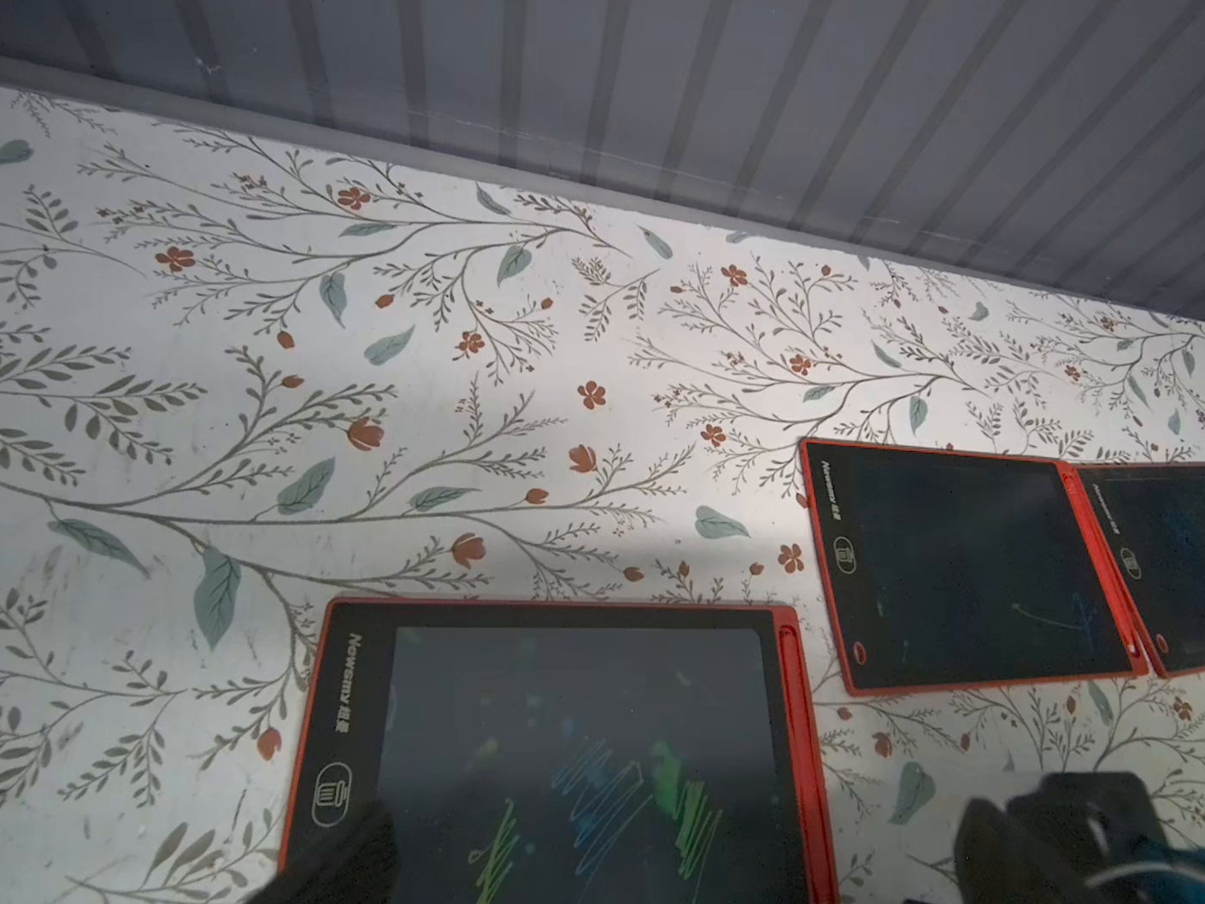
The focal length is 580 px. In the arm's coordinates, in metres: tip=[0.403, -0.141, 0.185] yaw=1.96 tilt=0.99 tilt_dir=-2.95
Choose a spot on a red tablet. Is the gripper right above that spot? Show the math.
Red tablet: pixel (562, 789)
Where the gripper would land: (558, 828)
Error right in the picture ≈ 0.000 m
Error up in the picture ≈ 0.014 m
Picture right, in the arm's axes = (cos(yaw), sin(yaw)) = (cos(1.96), sin(1.96)) = (-0.379, 0.925)
Picture up, in the arm's axes = (-sin(yaw), cos(yaw)) = (-0.925, -0.379)
Move = error right · picture right + error up · picture up = 0.000 · (-0.379, 0.925) + 0.014 · (-0.925, -0.379) = (-0.013, -0.005) m
Goal = tip + move = (0.403, -0.141) + (-0.013, -0.005) = (0.390, -0.146) m
Length of the move = √((-0.013)² + (-0.005)²) = 0.014 m
Lined up (within 0.02 m)? 0.014 < 0.02, so yes
